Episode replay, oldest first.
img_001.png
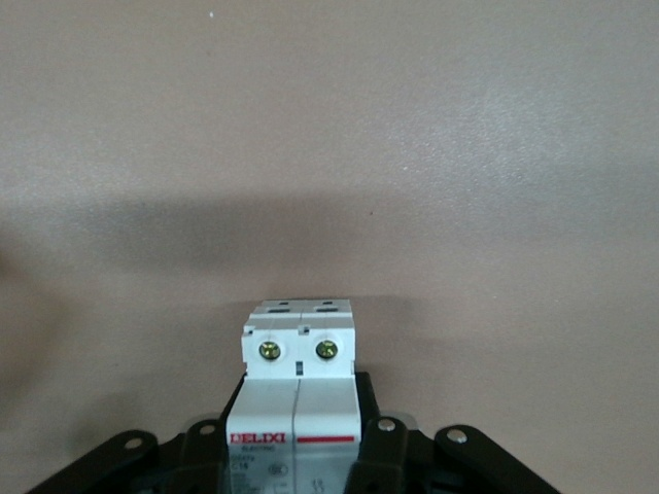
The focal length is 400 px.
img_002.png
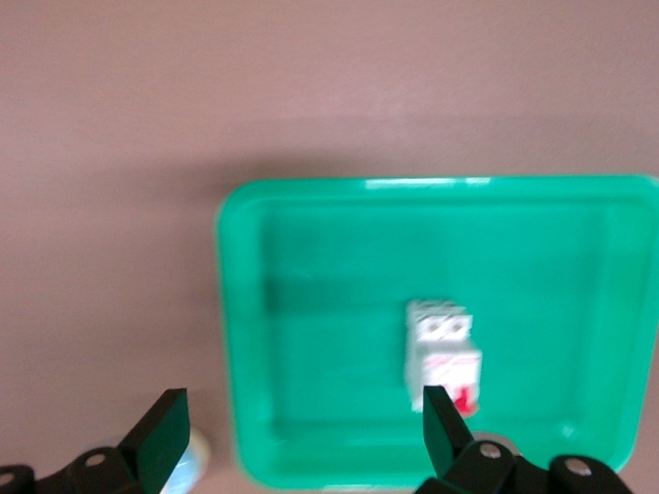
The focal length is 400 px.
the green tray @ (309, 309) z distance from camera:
0.329 metres.
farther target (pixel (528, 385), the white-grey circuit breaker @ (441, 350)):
Pixel (528, 385).
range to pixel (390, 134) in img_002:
0.295 metres.
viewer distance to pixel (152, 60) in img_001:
0.153 metres.
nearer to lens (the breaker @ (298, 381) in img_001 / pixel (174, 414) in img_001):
The breaker @ (298, 381) in img_001.
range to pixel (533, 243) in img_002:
0.316 metres.
